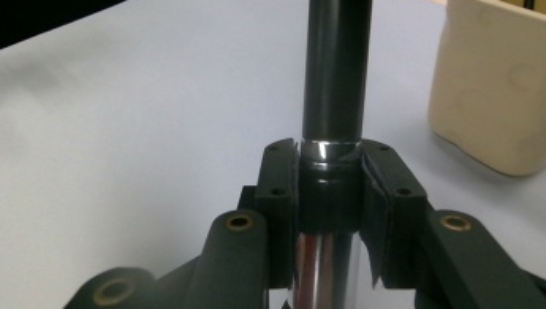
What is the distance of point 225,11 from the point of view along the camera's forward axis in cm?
45.7

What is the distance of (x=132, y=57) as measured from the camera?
0.414 metres

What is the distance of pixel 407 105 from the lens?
0.912 feet

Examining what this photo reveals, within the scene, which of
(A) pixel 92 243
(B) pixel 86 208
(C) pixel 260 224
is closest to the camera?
(C) pixel 260 224

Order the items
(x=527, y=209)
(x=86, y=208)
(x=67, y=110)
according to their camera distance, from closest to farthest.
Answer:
(x=527, y=209)
(x=86, y=208)
(x=67, y=110)

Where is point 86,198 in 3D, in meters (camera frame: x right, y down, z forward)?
(-0.143, 0.034, 0.274)

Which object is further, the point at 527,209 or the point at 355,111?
the point at 527,209

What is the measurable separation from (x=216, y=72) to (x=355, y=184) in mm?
305

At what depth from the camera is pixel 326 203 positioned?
0.082 m

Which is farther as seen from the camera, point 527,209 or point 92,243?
point 92,243

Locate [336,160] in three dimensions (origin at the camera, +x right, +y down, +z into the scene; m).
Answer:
(0.015, 0.001, 0.080)

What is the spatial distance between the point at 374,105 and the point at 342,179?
0.221 meters

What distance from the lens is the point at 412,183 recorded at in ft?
0.238

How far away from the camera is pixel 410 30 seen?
35.3 cm

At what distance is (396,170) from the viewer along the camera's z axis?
78mm

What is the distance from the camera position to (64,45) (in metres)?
0.472

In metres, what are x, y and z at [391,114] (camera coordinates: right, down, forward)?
(0.097, -0.032, 0.274)

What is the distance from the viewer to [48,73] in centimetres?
42.4

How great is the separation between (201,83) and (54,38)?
287 millimetres

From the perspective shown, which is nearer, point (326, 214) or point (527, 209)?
point (326, 214)

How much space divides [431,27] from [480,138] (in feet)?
0.627

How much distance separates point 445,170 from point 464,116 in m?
0.040

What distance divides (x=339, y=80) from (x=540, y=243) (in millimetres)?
185
